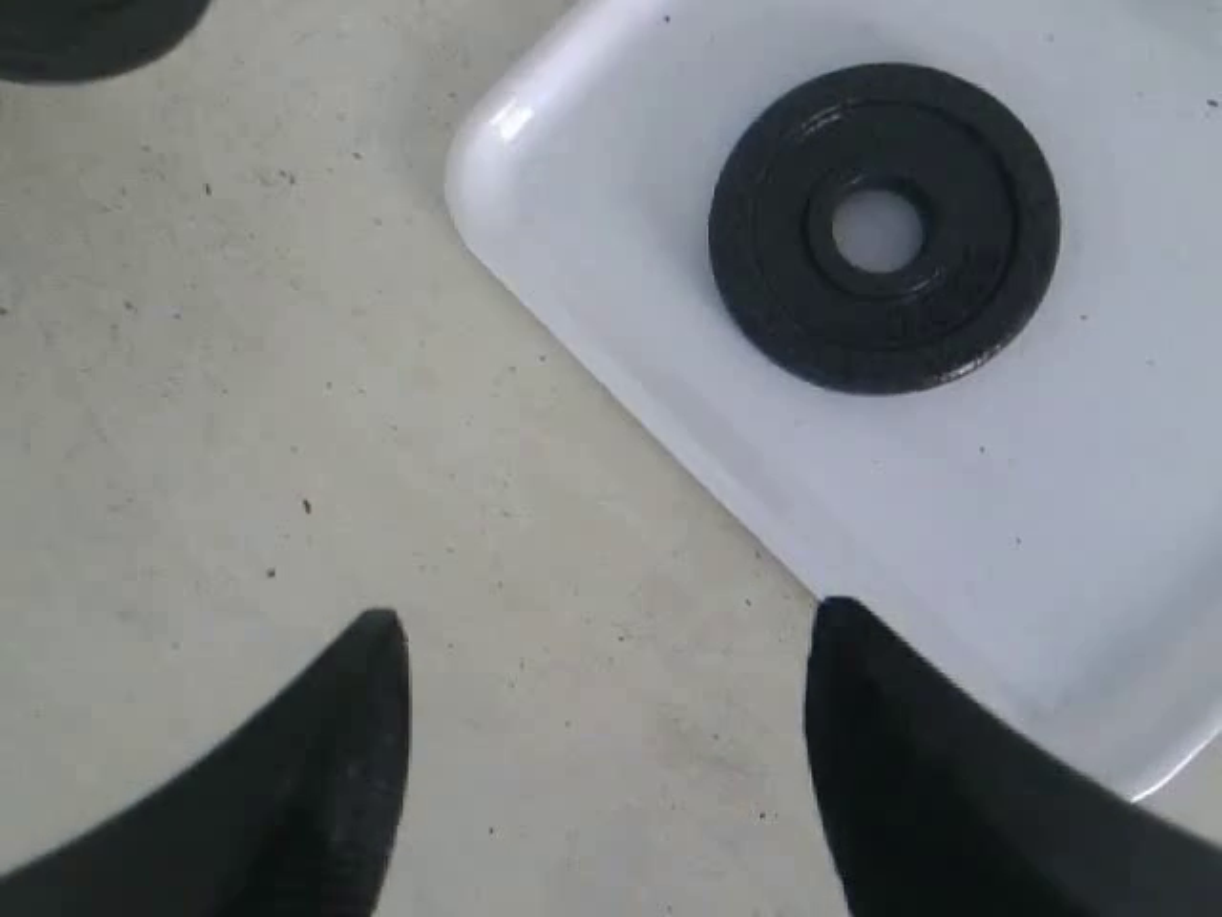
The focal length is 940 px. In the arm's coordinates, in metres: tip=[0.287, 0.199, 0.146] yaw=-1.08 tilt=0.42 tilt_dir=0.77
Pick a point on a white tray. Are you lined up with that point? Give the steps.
White tray: at (1024, 511)
Going straight down, the gripper lands at: (666, 564)
Offset right in the image ≈ 0.097 m
Offset up in the image ≈ 0.018 m
Image right, in the arm's axes = (cos(yaw), sin(yaw)) = (cos(-1.08), sin(-1.08)) = (0.471, -0.882)
Image up, in the arm's axes = (-sin(yaw), cos(yaw)) = (0.882, 0.471)
Move = offset right · image right + offset up · image up = 0.097 · (0.471, -0.882) + 0.018 · (0.882, 0.471) = (0.062, -0.077) m
New position = tip + move = (0.287, 0.199) + (0.062, -0.077) = (0.349, 0.122) m
Length of the move = √(0.062² + (-0.077)²) = 0.099 m
Lined up (within 0.02 m)? 0.099 ≥ 0.02, so no
